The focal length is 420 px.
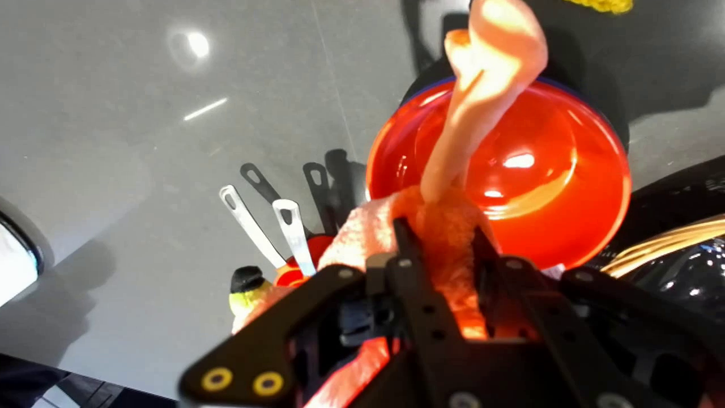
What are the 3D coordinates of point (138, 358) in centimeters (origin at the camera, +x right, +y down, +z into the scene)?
(-36.4, 25.0, 67.3)

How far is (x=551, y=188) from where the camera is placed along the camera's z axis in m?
0.263

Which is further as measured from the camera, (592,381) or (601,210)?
(601,210)

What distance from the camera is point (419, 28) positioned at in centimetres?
24.8

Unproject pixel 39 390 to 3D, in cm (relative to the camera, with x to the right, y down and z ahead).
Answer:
(-102.2, 58.7, 131.5)

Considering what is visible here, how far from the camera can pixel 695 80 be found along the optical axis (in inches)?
8.56

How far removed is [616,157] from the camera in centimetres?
20.8

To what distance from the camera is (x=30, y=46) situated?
0.374 metres

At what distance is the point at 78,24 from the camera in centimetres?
33.9

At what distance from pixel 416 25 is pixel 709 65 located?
0.154 meters

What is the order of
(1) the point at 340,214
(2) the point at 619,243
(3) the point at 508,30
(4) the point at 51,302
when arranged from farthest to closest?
(4) the point at 51,302 > (1) the point at 340,214 > (2) the point at 619,243 > (3) the point at 508,30

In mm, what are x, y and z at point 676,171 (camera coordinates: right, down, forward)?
(184, -20, 244)

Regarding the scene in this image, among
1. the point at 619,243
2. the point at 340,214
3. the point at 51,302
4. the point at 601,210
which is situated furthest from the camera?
the point at 51,302

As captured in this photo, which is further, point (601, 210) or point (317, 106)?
point (317, 106)

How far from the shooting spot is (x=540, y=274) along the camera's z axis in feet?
0.407

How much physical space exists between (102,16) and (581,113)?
0.351 m

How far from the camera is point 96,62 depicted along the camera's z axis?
1.165 feet

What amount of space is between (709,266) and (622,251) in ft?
0.143

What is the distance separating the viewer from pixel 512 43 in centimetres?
15.9

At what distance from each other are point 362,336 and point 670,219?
0.782 feet

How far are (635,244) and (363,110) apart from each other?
19.9 centimetres

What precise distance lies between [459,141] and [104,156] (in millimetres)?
394

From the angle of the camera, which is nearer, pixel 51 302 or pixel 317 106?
pixel 317 106
